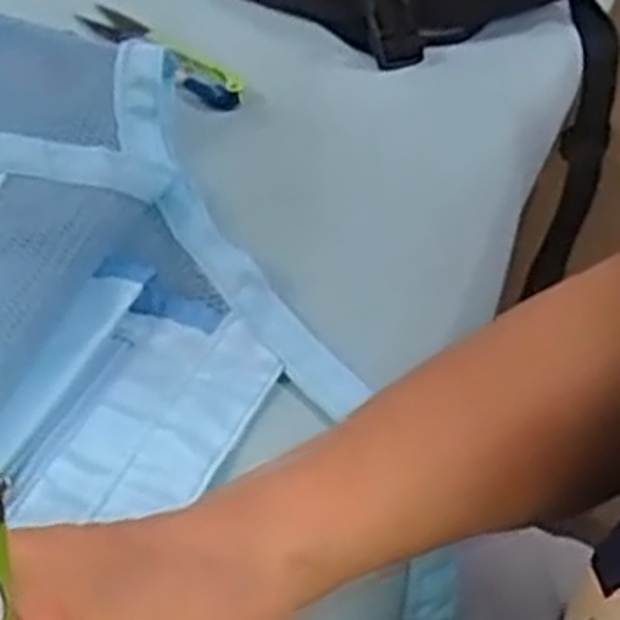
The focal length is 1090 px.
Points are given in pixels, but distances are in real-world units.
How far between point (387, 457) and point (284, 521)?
0.134 feet

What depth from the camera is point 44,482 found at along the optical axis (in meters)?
0.351

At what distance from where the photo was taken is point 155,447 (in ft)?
1.219

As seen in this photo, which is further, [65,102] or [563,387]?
[65,102]

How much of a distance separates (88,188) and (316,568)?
19.3 cm

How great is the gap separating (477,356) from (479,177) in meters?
0.203

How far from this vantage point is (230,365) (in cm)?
40.0

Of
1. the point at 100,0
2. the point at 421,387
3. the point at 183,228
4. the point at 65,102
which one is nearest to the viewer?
the point at 421,387

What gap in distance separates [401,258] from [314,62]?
5.41 inches

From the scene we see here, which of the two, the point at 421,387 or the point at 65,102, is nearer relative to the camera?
the point at 421,387

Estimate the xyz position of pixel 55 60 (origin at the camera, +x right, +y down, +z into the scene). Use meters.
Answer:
(-0.122, -0.119, 0.526)

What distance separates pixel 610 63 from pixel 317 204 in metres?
0.235

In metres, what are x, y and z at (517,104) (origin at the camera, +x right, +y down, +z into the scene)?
(0.105, -0.104, 0.576)

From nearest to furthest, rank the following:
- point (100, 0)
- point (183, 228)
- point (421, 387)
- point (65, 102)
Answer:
point (421, 387)
point (183, 228)
point (65, 102)
point (100, 0)

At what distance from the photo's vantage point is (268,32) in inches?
23.08

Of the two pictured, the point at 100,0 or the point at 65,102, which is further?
the point at 100,0

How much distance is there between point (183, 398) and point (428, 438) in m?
0.105

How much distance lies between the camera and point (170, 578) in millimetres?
262

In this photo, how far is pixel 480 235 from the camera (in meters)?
0.513

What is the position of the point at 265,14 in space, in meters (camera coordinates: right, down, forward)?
(-0.025, -0.157, 0.595)

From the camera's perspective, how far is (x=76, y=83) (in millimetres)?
528

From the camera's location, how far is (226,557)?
27.2cm

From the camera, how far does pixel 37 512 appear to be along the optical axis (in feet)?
1.132
